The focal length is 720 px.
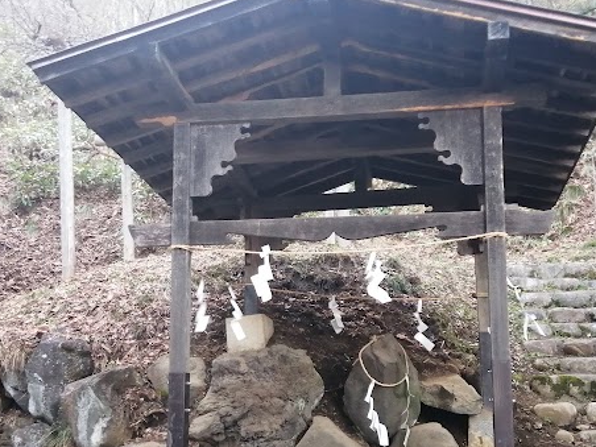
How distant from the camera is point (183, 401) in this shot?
202 inches

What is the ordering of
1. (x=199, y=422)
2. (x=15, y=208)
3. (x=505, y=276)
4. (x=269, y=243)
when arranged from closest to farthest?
(x=505, y=276) < (x=199, y=422) < (x=269, y=243) < (x=15, y=208)

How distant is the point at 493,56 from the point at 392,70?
97 cm

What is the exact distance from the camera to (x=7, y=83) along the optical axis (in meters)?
17.7

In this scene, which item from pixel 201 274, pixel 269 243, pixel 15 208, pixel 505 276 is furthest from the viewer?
pixel 15 208

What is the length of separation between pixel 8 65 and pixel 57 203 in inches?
242

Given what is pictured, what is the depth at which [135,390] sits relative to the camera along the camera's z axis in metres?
7.20

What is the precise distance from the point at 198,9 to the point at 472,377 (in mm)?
4785

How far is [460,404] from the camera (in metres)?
6.96

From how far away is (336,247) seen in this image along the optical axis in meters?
11.0

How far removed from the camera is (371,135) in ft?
21.7

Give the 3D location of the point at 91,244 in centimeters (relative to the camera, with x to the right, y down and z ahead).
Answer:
(-381, 40, 1326)

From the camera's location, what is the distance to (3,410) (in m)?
7.79

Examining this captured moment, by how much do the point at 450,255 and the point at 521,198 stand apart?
218 inches

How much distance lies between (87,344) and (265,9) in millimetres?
4434

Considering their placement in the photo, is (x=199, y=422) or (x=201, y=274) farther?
(x=201, y=274)

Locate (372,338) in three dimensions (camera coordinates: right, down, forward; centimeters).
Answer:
(80, 124, 766)

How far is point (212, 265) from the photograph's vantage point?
9865 millimetres

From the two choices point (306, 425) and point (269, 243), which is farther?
point (269, 243)

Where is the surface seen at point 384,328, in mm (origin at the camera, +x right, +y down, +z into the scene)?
(993, 1216, 8195)

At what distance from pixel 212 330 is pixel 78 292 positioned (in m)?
2.55

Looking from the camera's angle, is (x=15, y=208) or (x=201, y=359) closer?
(x=201, y=359)

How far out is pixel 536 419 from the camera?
7.28 m
